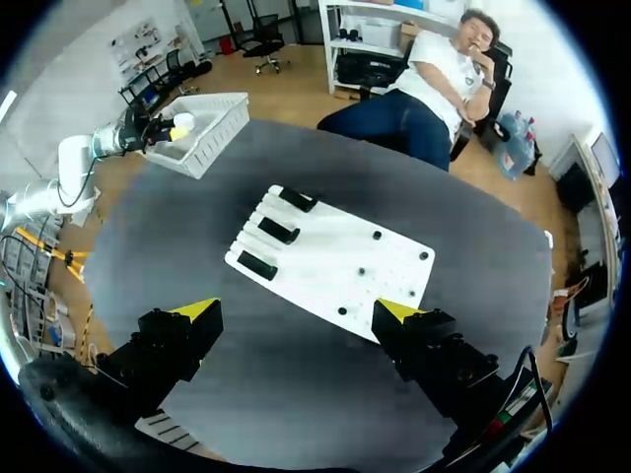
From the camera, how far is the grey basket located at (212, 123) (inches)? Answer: 14.7 in
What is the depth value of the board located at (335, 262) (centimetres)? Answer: 29.5 cm
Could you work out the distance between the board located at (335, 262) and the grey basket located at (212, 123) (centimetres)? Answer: 37.3 cm
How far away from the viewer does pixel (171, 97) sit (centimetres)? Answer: 239.8 cm
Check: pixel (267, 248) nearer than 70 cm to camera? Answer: yes
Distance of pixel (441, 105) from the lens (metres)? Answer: 0.660 m
